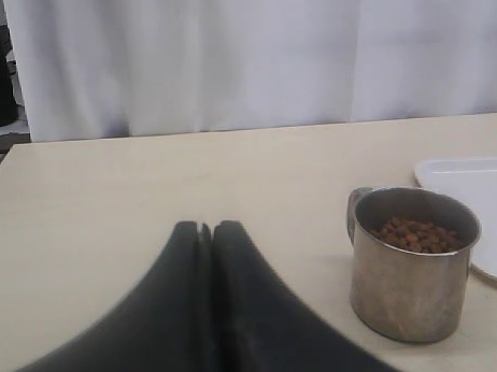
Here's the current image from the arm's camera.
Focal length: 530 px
Question: How long is the standing mug in actual size? Use a full sentence.
Answer: Tip to tip, the standing mug measures about 11 centimeters.

